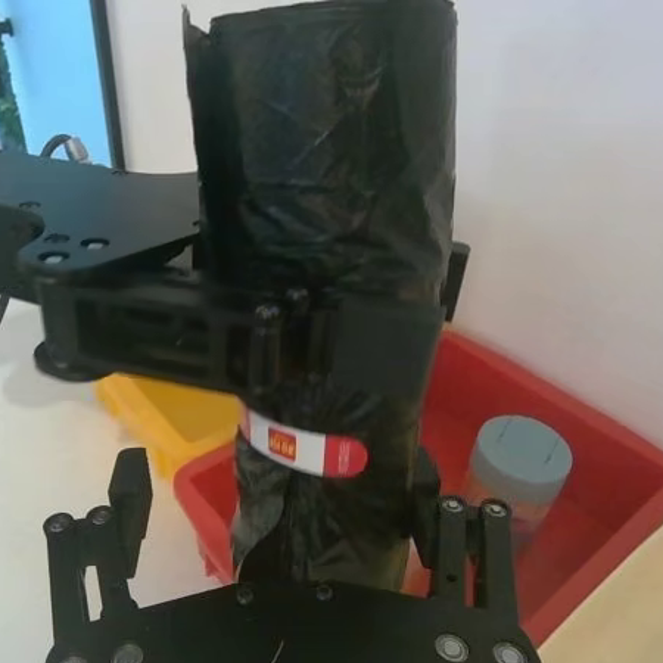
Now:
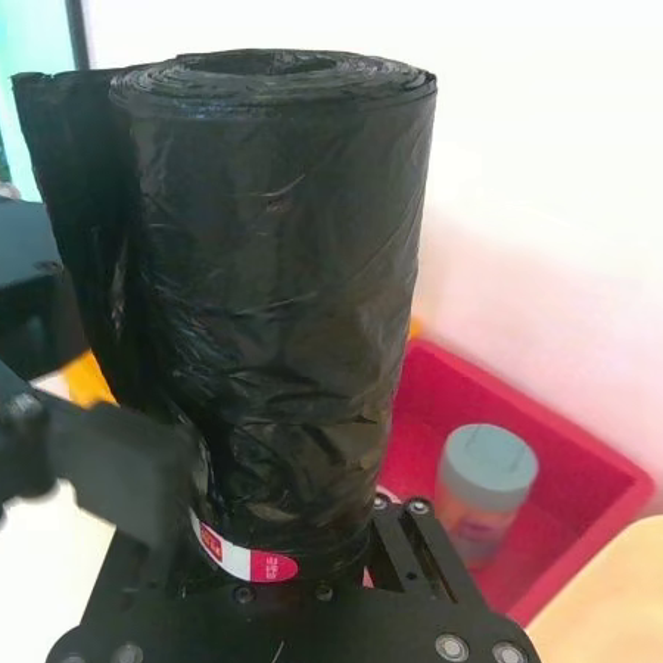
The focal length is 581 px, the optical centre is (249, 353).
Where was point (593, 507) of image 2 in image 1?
[628, 502]
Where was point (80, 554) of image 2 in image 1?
hidden
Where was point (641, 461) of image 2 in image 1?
out of view
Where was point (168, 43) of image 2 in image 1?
hidden
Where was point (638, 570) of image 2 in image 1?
out of view
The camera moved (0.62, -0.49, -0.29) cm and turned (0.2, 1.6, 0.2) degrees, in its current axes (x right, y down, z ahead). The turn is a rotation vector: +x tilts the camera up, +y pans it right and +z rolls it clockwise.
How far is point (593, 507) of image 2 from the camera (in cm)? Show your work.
Same point in image 1: (628, 502)
Lens distortion: small
Corrected for the turn = (628, 502) rotated by (-0.2, -1.6, -0.2) degrees = (606, 500)
Parallax in x = 606 − 593 = 13 px
Pixels from centre = 606 − 249 = 357 px
Depth = (focal length × move right − pixels from centre × move ahead) ÷ parallax = (581 × 0.62 − 357 × (-0.29)) ÷ 13 = (360.22 − (-103.53)) ÷ 13 = 463.75 ÷ 13 = 35.7 cm
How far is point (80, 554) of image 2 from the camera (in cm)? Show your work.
Same point in image 1: hidden, so can't triangulate
Depth ≈ 36.6 cm
